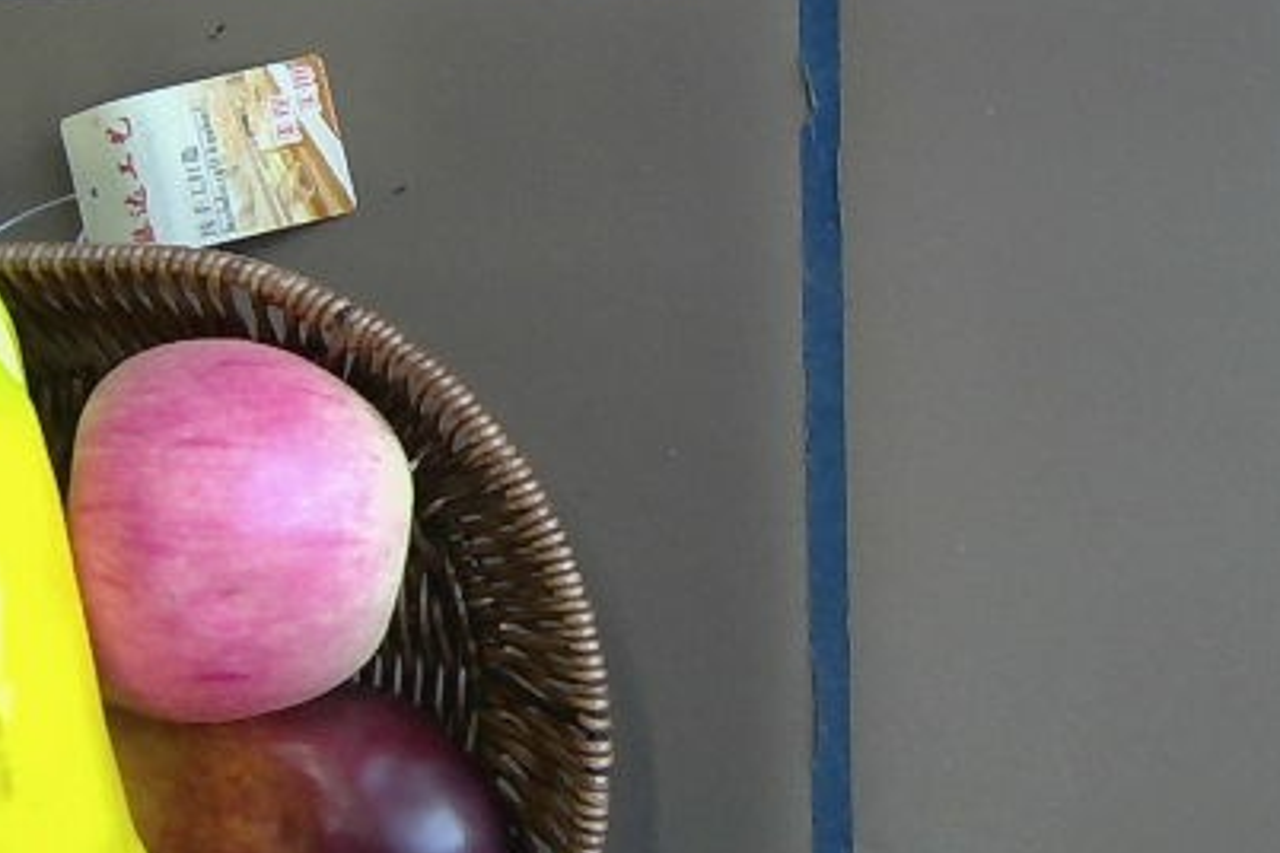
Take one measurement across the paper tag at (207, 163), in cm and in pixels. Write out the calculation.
Physical size: about 7.2 cm
Edge pixels: (74, 194), (338, 133)
Size in the image = sqrt((338 - 74)^2 + (194 - 133)^2) = 271 px
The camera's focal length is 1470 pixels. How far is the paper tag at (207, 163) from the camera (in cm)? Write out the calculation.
Depth = focal length * physical size / size in the image = 1470 * 7.2 / 271 = 39.1 cm
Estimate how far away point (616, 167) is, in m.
0.372
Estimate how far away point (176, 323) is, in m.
0.359
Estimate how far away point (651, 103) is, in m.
0.370
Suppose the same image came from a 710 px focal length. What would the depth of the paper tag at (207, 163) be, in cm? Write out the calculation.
Depth = focal length * physical size / size in the image = 710 * 7.2 / 271 = 18.9 cm
